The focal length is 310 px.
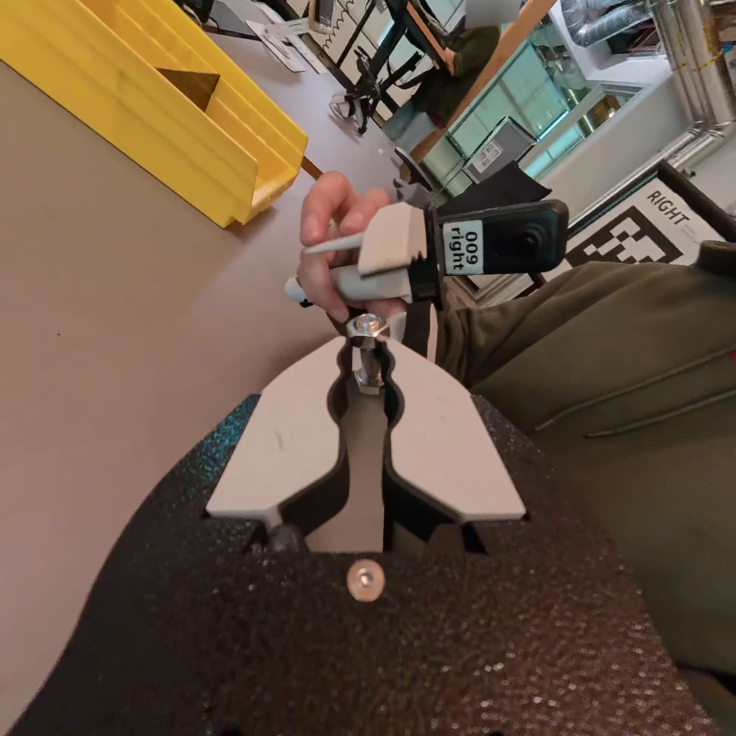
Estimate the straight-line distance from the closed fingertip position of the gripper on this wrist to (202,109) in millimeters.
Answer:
538

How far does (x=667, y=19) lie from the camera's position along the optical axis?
94.10 inches

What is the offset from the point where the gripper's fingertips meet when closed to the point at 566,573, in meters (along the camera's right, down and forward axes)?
(0.035, 0.046, -0.090)

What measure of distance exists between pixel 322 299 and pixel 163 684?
0.678 feet

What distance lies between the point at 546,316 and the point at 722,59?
4019 millimetres

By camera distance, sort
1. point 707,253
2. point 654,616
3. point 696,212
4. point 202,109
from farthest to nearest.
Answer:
point 696,212, point 202,109, point 707,253, point 654,616

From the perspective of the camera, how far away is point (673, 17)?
234.6 centimetres

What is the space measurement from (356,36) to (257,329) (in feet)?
14.32

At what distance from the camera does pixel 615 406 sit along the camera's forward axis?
283 mm

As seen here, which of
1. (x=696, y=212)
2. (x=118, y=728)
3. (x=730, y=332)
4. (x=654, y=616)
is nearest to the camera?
(x=118, y=728)

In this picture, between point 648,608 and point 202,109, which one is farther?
point 202,109

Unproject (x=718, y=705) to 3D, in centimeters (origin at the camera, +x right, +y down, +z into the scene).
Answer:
(21.0, 20.2, 18.5)

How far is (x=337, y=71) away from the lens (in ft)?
10.95

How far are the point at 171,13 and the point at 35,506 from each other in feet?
1.94

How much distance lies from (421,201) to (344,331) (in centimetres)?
25.9

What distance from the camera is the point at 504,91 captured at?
4929 millimetres

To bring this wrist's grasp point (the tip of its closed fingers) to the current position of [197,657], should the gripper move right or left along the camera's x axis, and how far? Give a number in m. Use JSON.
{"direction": "left", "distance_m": 0.022}

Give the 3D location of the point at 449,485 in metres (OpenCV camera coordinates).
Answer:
(0.018, 0.026, 0.068)

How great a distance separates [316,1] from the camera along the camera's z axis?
845 millimetres

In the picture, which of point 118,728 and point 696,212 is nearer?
point 118,728

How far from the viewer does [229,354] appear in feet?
0.99

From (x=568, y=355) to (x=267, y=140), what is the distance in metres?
0.53

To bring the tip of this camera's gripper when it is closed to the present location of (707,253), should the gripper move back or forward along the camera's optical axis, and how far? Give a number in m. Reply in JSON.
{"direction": "forward", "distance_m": 0.160}

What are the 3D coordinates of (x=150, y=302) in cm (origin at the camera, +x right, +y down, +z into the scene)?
(-19.4, -5.8, 27.6)

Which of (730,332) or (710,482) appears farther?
(730,332)

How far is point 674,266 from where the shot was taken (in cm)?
33.8

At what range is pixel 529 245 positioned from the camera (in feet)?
0.68
